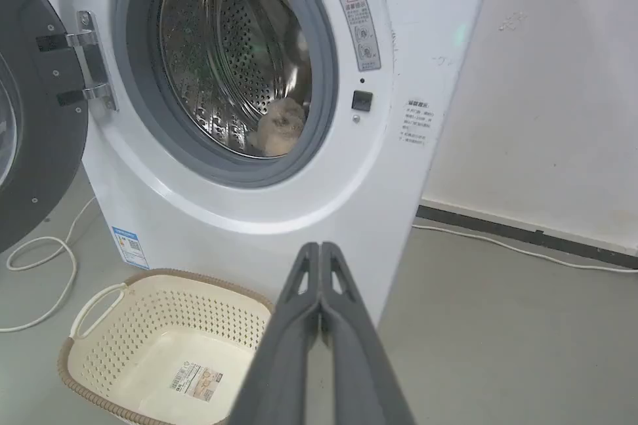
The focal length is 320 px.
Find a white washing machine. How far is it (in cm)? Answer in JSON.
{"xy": [253, 109], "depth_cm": 83.8}
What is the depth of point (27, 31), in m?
0.386
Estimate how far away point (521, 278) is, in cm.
84.5
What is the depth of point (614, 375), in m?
0.636
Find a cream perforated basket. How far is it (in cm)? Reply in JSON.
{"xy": [154, 364], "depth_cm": 60.1}
